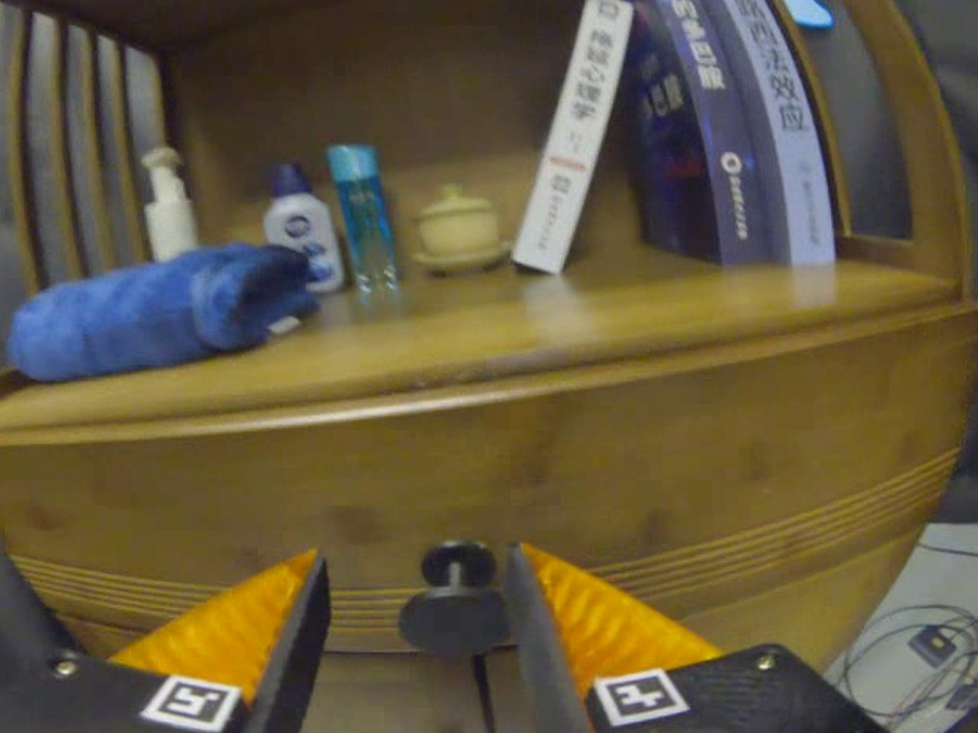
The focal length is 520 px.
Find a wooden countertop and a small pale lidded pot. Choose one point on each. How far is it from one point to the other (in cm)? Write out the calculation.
Wooden countertop: at (504, 334), depth ≈ 20.4 cm
Small pale lidded pot: at (458, 228), depth ≈ 40.1 cm
Difference across the image ≈ 11.0 cm
Depth difference = 40.1 − 20.4 = 19.7 cm
Total distance = √(difference across the image² + depth difference²) = √(11.0² + 19.7²) = 22.6 cm
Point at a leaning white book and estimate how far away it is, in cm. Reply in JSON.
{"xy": [572, 131], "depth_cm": 30.7}
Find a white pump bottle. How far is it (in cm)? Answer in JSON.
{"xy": [166, 209], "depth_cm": 41.2}
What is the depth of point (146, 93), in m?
0.42
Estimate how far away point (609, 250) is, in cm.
43.5
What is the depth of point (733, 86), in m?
0.23
